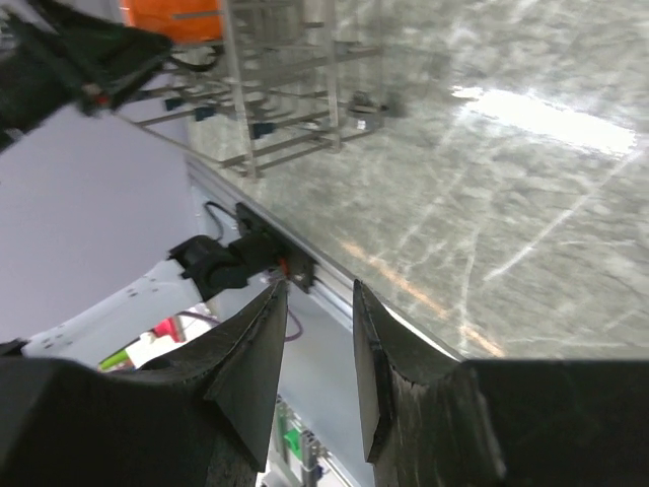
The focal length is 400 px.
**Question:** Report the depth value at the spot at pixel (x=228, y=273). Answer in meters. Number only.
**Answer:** 0.551

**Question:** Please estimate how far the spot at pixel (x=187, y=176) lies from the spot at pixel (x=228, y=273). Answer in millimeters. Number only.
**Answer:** 342

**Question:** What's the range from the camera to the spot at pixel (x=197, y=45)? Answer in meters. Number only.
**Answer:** 0.428

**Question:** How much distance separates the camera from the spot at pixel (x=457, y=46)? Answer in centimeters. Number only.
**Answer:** 28.5

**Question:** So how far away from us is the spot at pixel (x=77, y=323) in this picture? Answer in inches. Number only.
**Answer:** 18.7

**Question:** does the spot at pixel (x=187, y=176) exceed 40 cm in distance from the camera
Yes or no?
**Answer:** Yes

